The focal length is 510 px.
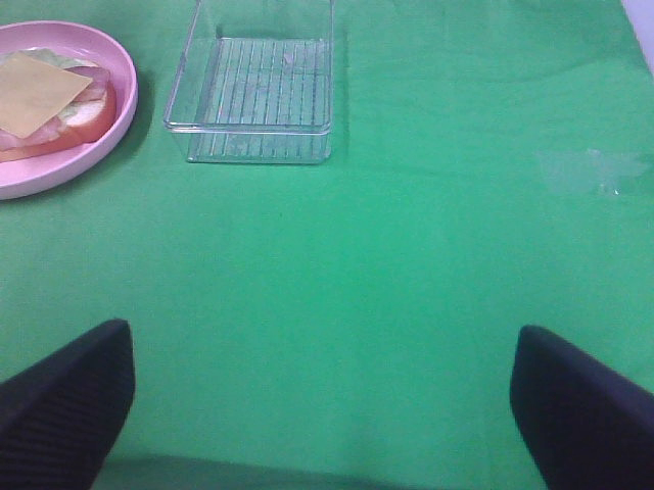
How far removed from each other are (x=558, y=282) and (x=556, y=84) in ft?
0.728

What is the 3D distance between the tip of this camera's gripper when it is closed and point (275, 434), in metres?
0.210

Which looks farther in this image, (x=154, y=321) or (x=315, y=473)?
(x=154, y=321)

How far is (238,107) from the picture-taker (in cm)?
46.8

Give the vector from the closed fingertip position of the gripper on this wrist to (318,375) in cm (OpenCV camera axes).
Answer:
(-0.6, 6.4, 20.6)

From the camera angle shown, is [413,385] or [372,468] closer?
[372,468]

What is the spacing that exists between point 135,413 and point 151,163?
20.5 centimetres

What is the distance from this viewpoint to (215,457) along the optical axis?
299 millimetres

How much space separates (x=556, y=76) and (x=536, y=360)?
46.2 centimetres

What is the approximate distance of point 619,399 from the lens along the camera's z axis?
0.284 ft

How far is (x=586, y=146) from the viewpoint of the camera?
0.444 meters

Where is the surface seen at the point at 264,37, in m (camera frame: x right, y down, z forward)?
(-0.065, -0.196, 0.530)

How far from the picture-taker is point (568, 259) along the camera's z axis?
1.240 ft

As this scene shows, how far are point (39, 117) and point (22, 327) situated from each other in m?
0.177

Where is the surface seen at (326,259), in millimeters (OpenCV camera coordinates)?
(-1, 25, 376)

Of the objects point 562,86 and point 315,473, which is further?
point 562,86

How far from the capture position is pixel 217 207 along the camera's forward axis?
1.321 feet

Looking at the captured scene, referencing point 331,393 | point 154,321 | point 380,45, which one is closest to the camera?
point 331,393

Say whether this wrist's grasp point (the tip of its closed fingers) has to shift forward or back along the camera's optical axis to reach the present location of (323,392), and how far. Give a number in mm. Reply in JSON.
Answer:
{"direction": "forward", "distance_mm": 200}

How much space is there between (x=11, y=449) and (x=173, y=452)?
25.1cm

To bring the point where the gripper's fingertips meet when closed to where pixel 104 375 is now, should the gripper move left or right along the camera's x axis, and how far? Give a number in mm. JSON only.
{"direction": "left", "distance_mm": 45}

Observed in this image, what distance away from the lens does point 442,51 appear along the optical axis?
1.706 feet

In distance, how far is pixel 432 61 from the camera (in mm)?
510

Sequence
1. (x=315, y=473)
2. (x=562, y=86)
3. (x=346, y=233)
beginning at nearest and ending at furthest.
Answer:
1. (x=315, y=473)
2. (x=346, y=233)
3. (x=562, y=86)

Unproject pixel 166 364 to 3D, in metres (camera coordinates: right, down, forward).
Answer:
(-0.103, 0.089, 0.330)

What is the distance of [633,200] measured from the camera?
411 millimetres

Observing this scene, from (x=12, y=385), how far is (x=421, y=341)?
0.284 m
